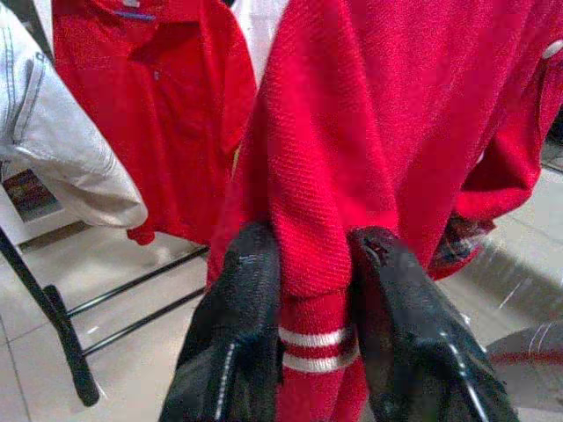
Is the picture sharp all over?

No, it looks grainy and somewhat soft, with smeared detail in places.

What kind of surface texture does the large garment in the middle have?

It has a ribbed, knitted-looking texture.

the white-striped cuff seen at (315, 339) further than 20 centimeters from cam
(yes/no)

No.

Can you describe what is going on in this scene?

Two dark gripper fingers are at the sleeve of a red garment hanging in front of the camera. Other red and white or pale clothes hang around it, and a black metal frame stands on a light tiled floor.

